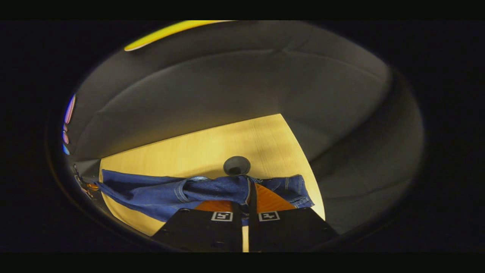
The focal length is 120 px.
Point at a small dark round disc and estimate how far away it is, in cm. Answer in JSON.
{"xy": [237, 165], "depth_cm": 22.4}
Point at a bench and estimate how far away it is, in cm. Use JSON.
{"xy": [212, 148], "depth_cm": 25.4}
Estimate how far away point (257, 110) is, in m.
0.26
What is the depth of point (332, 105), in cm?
24.3
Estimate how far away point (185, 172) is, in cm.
22.3
